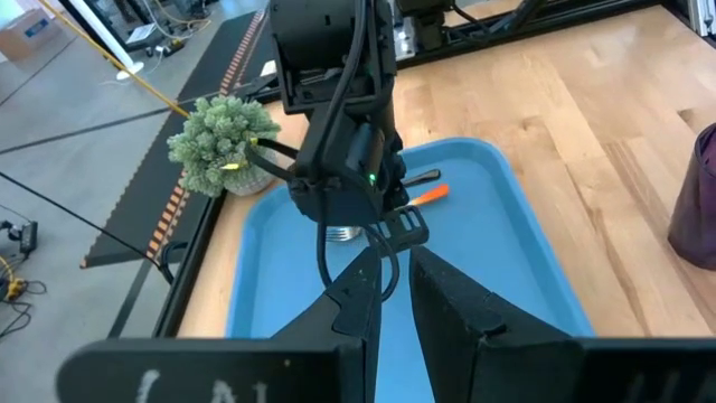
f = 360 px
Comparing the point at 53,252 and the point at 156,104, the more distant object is the point at 156,104.
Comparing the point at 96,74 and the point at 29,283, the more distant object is the point at 96,74.
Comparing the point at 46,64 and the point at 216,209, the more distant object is the point at 46,64.
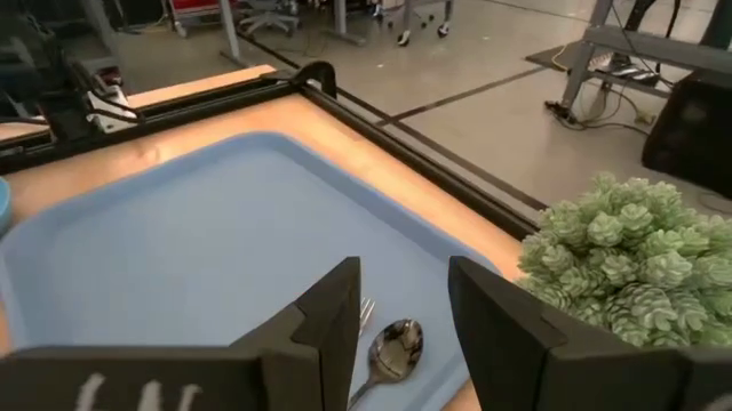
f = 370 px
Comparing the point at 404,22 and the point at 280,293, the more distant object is the point at 404,22.
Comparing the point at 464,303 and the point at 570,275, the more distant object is the point at 570,275.
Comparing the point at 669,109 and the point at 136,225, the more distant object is the point at 669,109.
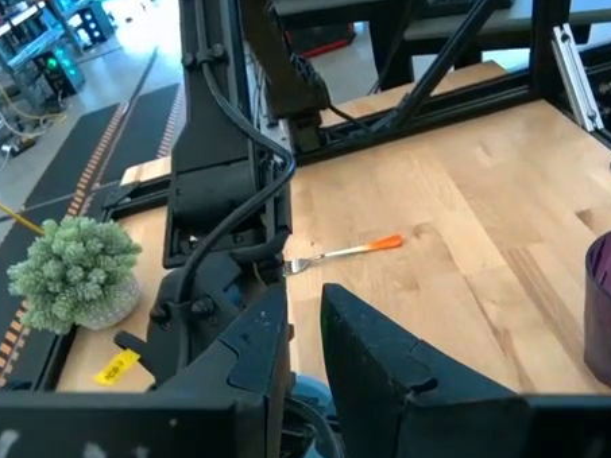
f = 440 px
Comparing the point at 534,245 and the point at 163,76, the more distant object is the point at 163,76.
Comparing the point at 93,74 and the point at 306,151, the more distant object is the point at 93,74.
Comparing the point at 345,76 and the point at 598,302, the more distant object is the point at 345,76.
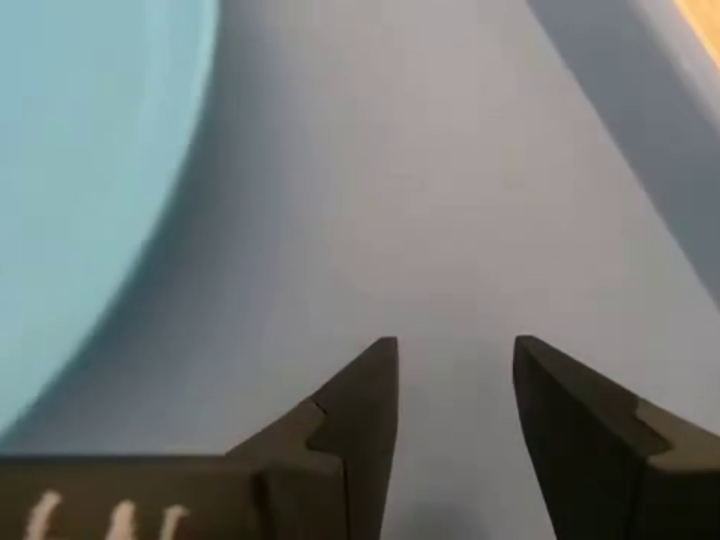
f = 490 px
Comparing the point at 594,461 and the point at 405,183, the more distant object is the point at 405,183.
